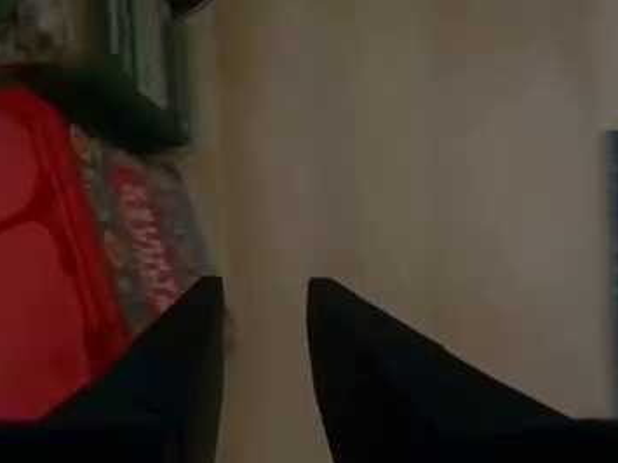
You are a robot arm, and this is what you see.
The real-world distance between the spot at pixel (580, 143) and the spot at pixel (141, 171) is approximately 11.9 centimeters.
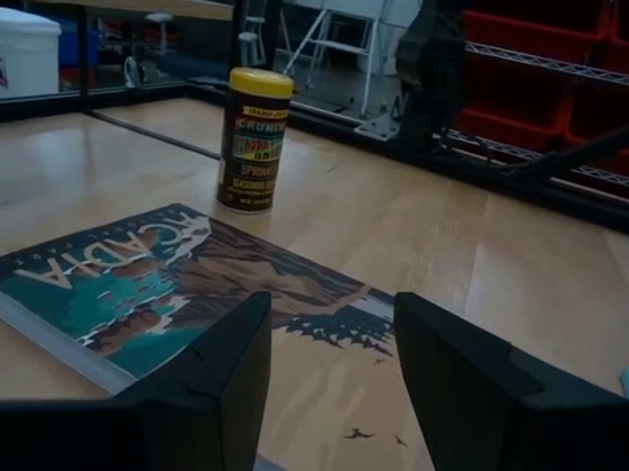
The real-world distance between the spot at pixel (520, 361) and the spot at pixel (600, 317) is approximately 31.3 centimeters.
